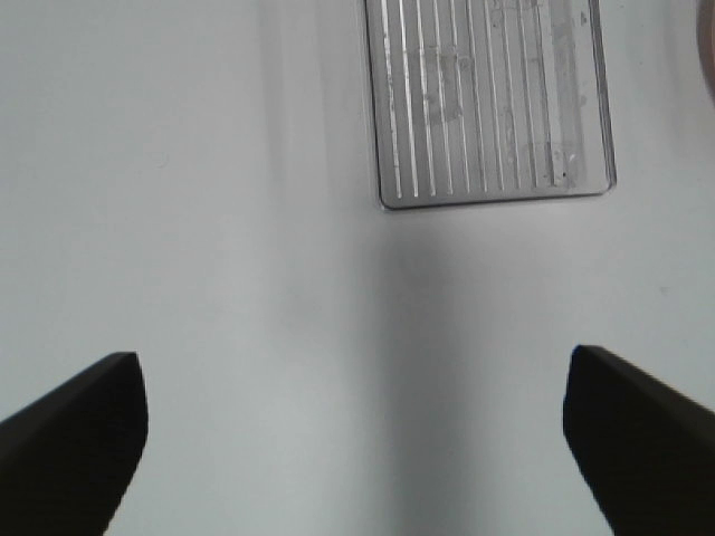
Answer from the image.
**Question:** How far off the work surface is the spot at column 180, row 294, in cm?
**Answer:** Approx. 0.0 centimetres

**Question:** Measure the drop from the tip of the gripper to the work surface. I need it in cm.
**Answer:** Approx. 22.5 centimetres

